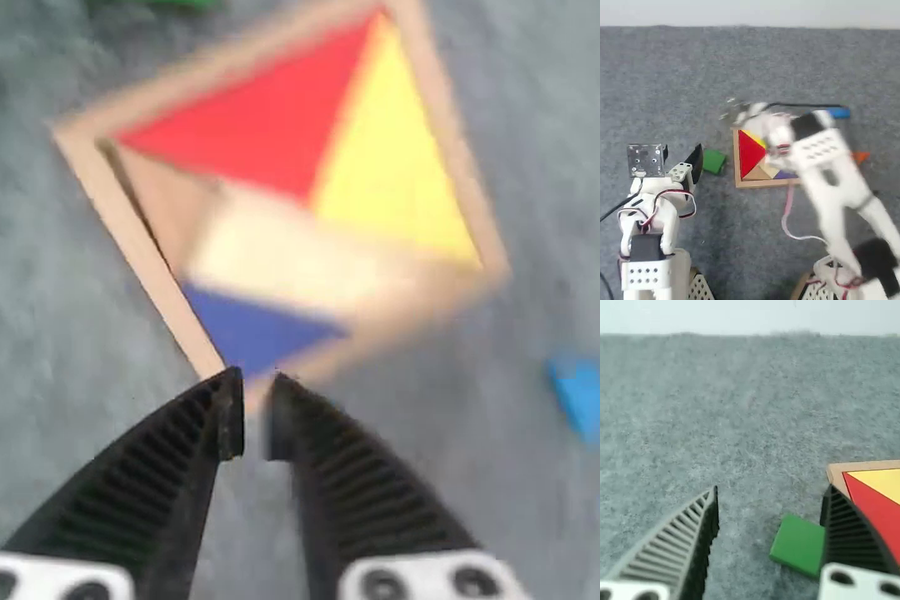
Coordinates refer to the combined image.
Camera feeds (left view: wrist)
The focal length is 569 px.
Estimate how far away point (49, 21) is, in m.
0.18
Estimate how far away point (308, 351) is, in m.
0.21
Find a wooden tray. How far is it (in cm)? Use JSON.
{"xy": [131, 243], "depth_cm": 19.5}
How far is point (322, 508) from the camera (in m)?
0.09
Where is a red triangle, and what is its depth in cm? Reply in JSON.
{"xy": [251, 123], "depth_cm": 19.2}
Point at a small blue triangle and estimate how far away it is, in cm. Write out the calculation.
Position in the image: (585, 393)
Opposite edges: (570, 425), (587, 359)
Span in pixels = sqrt((587 - 570)^2 + (425 - 359)^2) = 68 px
Real span: about 2.9 cm
Depth = focal length * real span / span in pixels = 569 * 2.9 / 68 = 24.3 cm
